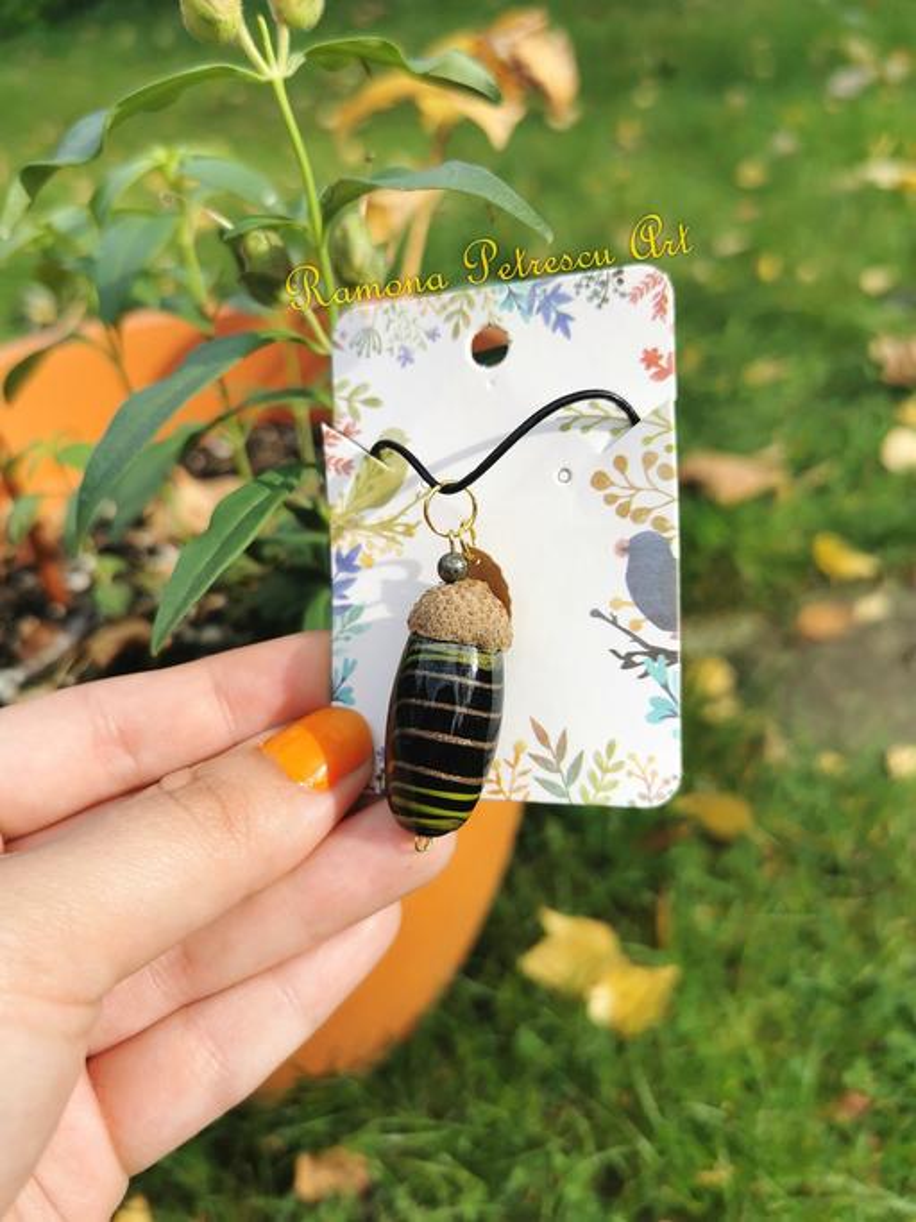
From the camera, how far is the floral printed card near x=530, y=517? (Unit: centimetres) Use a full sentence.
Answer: Along the camera's viewing axis, the floral printed card near x=530, y=517 is 29.0 centimetres out.
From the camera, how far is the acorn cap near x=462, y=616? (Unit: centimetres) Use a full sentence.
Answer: Along the camera's viewing axis, the acorn cap near x=462, y=616 is 27.4 centimetres out.
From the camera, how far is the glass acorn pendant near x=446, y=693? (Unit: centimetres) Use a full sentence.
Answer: Along the camera's viewing axis, the glass acorn pendant near x=446, y=693 is 27.1 centimetres out.
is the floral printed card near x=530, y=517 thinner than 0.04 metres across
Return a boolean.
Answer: false
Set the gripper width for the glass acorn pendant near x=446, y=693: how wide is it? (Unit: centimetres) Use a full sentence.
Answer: Width-wise, the glass acorn pendant near x=446, y=693 comes in at 1.6 centimetres.
